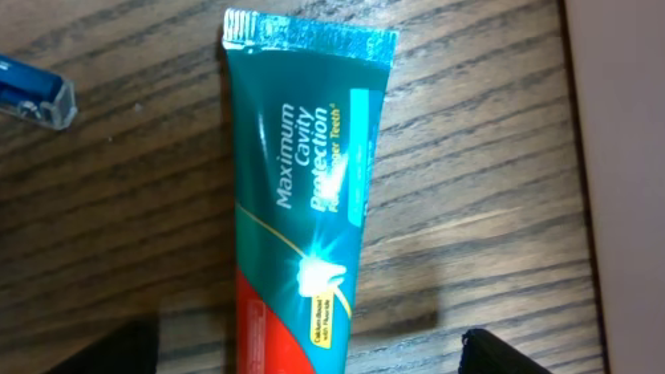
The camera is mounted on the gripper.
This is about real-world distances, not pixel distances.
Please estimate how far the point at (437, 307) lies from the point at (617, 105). 5.8 cm
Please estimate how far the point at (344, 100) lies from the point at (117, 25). 4.8 cm
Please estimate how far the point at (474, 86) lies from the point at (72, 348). 10.9 cm
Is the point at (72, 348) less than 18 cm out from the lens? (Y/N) Y
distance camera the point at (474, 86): 10.0 cm
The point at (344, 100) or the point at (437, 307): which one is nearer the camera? the point at (344, 100)
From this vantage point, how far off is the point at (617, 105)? 8.7 cm
